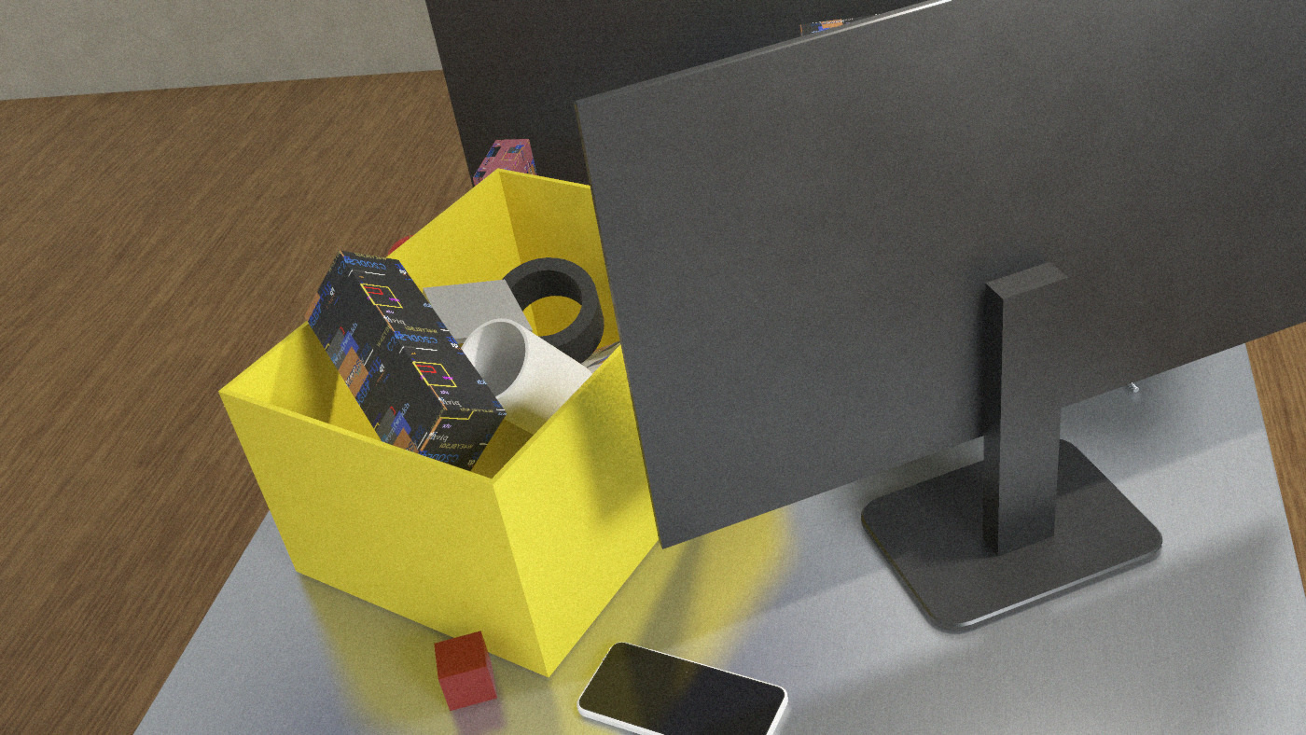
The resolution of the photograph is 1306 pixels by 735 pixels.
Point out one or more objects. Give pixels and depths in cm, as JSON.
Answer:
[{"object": "mug", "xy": [535, 379], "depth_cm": 110.7}, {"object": "phone", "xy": [677, 696], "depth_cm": 106.9}]

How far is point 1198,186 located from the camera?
40.02 inches

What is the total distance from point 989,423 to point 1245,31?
34.7cm

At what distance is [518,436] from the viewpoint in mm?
1369

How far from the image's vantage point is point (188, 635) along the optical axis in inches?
100.14

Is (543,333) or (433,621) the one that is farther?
(543,333)

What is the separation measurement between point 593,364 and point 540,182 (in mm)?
213

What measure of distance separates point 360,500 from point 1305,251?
81.3 centimetres

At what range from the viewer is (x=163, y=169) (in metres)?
4.221

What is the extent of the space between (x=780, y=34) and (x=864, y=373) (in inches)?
30.38

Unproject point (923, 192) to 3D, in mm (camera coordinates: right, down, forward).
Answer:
(191, -123, 932)

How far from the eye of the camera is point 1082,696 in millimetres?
1024

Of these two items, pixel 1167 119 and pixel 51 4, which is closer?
pixel 1167 119

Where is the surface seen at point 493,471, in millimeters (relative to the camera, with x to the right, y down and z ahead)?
(-161, 105, 1331)

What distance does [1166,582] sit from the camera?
1.102 m

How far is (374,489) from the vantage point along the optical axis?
3.551ft

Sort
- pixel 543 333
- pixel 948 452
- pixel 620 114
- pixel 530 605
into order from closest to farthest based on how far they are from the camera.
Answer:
pixel 620 114 < pixel 530 605 < pixel 948 452 < pixel 543 333

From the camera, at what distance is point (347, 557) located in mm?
1183
